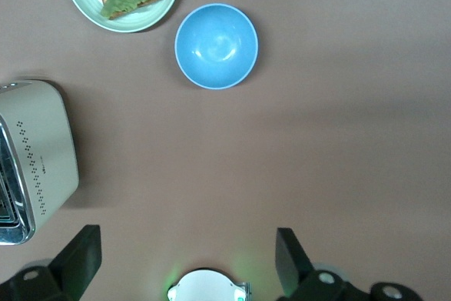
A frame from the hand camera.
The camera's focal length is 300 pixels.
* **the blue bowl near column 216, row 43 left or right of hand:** Right.
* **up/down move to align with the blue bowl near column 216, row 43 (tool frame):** 18.2 cm up.
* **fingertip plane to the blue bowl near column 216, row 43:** 36.9 cm.
